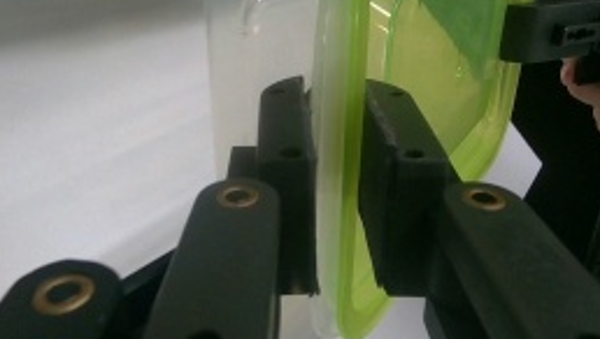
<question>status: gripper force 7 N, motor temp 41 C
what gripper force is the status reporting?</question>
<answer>7 N</answer>
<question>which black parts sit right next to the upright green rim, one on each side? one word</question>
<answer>Jaws</answer>
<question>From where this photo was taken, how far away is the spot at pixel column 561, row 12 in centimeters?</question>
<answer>19.2 cm.</answer>
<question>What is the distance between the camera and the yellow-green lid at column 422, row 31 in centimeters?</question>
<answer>18.7 cm.</answer>
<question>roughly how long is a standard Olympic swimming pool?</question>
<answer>50 metres</answer>
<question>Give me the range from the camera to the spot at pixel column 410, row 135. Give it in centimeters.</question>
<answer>9.0 cm.</answer>
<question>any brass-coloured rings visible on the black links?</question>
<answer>Yes, several</answer>
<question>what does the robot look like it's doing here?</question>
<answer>Gripping a plastic container or lid</answer>
